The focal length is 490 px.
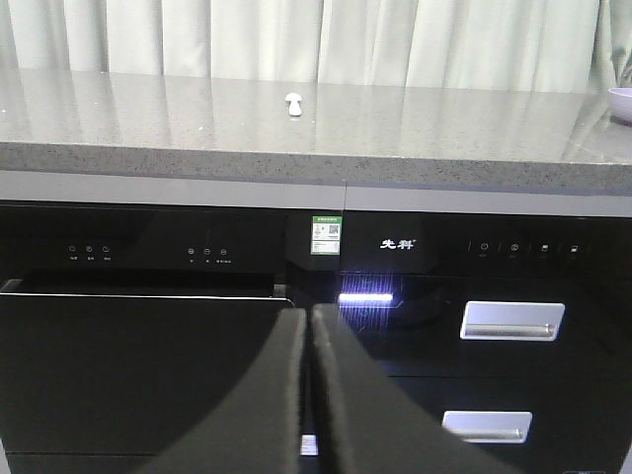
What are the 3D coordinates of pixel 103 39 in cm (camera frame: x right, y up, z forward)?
(-50.5, 44.8, 125.1)

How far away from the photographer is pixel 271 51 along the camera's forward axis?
124.8 cm

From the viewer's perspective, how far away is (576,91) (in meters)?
1.293

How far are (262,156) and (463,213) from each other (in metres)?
0.311

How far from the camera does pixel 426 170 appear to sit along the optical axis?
2.286 feet

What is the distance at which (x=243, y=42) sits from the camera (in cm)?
123.5

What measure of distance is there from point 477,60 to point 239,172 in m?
0.848

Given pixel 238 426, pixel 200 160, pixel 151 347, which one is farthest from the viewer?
pixel 151 347

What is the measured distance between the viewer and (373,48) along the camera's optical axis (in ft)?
4.082

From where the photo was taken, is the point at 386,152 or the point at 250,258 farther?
the point at 250,258

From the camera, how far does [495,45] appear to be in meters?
1.249

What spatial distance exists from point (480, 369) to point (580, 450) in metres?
0.302

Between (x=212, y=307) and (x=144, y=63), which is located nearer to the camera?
(x=212, y=307)

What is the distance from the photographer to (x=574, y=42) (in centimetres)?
124.6

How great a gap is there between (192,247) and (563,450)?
0.804 metres

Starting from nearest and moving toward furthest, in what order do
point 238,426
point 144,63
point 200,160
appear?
point 238,426, point 200,160, point 144,63

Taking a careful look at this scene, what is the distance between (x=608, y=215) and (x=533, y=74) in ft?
2.177

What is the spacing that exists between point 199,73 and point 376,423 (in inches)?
50.56

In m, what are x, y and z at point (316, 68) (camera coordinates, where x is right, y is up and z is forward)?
(0.030, 0.381, 1.260)

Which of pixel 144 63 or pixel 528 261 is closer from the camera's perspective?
pixel 528 261

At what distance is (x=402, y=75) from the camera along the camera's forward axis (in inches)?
50.17

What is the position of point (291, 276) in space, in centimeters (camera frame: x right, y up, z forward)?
(-2.0, -9.3, 78.1)

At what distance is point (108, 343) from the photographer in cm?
81.1
